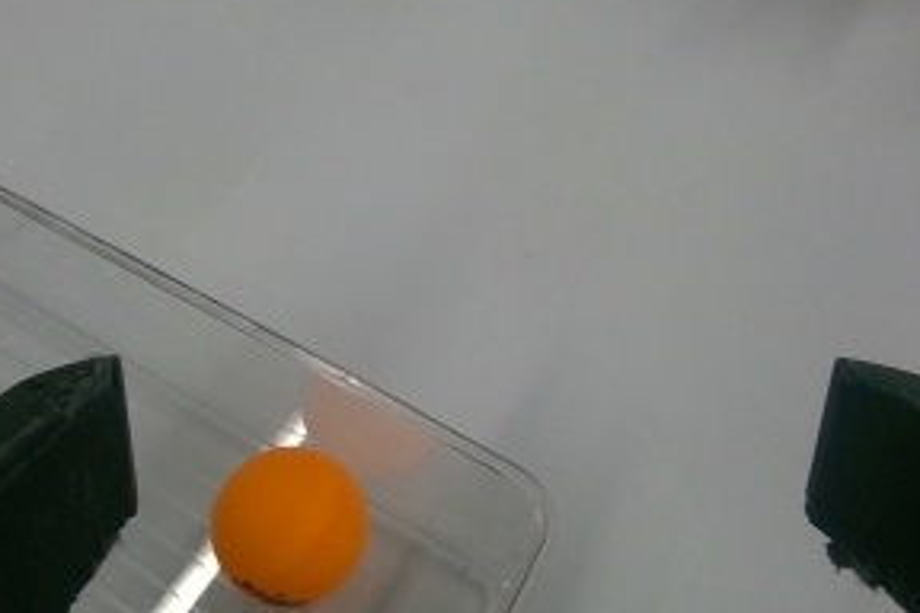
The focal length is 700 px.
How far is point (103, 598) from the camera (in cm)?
19.9
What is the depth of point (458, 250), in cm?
26.3
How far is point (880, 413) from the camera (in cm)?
7.7
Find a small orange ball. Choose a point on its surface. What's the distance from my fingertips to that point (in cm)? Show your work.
Where the fingertips would meet: at (468, 381), depth ≈ 11.4 cm
Small orange ball: at (289, 515), depth ≈ 16.9 cm
Forward = object depth − fingertip depth = 16.9 − 11.4 = 5.5 cm
Right of the fingertips ≈ -3.9 cm
Down from the fingertips ≈ 3.6 cm
Distance = √(forward² + right² + down²) = √(5.5² + (-3.9)² + 3.6²) = 7.6 cm
